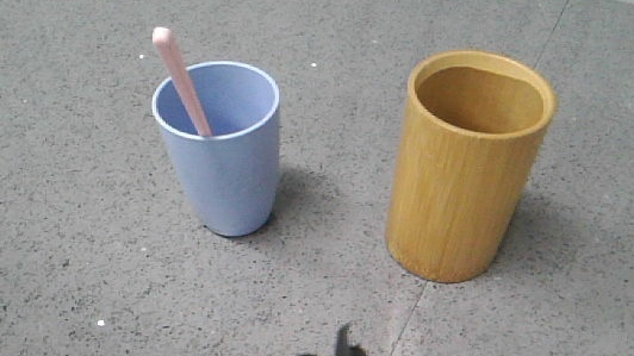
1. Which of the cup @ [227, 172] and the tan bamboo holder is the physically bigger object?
The tan bamboo holder.
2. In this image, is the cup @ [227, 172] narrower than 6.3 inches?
Yes.
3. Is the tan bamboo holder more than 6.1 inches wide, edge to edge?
No.
